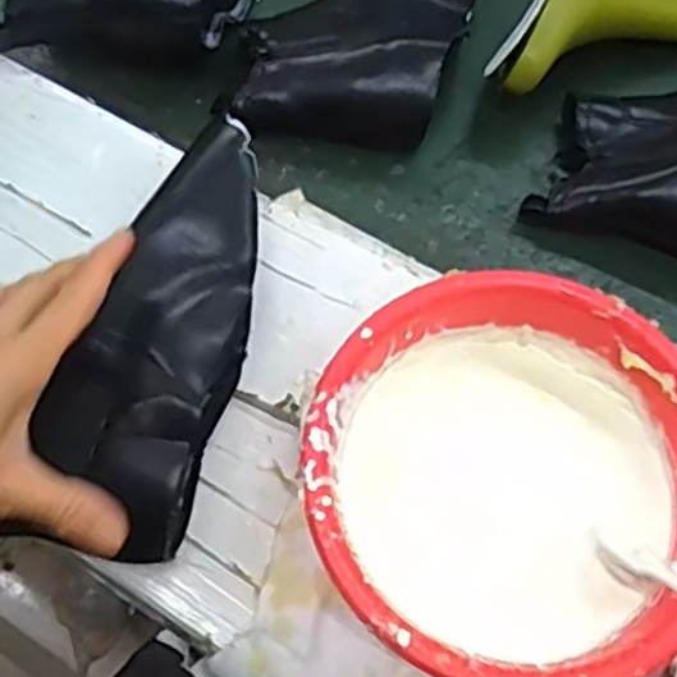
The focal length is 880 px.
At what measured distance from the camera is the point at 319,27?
617 mm

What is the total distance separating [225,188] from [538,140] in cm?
24.9

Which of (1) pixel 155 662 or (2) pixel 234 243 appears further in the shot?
(1) pixel 155 662

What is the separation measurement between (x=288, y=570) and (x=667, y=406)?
0.204 meters

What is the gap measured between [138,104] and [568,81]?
314 millimetres

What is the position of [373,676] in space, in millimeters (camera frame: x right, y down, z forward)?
(16, 163, 436)

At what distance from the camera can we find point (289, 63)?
1.927ft

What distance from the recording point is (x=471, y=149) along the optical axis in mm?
615

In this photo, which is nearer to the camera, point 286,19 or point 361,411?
point 361,411

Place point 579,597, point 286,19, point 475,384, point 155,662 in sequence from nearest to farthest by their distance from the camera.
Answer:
1. point 579,597
2. point 475,384
3. point 155,662
4. point 286,19

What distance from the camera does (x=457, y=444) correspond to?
45.7 centimetres

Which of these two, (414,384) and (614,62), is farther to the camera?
(614,62)

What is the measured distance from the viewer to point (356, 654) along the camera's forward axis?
1.439ft

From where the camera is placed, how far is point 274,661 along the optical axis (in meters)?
0.437

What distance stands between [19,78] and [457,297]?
34.2 cm

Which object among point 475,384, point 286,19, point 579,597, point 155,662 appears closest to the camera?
point 579,597

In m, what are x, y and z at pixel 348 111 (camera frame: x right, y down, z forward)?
(0.007, -0.152, 0.587)

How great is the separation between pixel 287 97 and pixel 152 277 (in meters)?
0.185

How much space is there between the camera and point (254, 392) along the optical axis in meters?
0.495

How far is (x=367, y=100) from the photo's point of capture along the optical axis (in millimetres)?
580

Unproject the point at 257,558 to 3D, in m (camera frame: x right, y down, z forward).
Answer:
(-0.042, 0.113, 0.458)

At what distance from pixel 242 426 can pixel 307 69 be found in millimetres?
250

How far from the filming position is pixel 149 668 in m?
0.527
